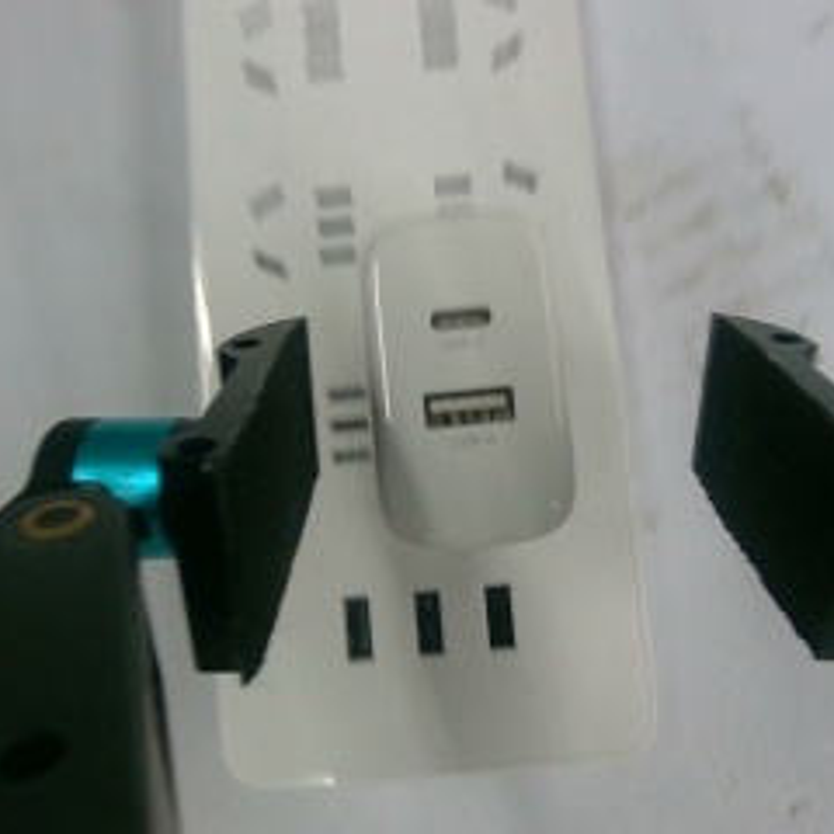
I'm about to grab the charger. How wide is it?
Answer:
Approx. 39 millimetres.
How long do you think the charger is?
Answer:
Approx. 70 millimetres.
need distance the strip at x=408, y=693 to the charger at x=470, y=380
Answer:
Approx. 63 millimetres.
